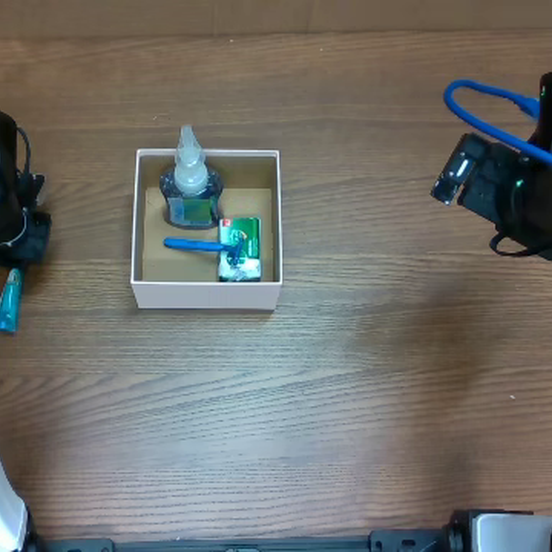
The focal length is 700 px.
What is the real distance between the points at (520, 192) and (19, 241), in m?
0.551
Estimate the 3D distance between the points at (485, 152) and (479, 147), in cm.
1.7
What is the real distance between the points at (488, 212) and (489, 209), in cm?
0.3
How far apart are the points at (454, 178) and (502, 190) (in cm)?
4.9
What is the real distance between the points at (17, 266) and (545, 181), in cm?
60.1
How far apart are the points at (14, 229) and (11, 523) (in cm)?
32.9
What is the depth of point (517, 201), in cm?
60.2
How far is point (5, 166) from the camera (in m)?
0.716
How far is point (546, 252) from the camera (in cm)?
65.9
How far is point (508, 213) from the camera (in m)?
0.624
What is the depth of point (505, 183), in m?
0.630
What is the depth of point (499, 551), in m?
0.632
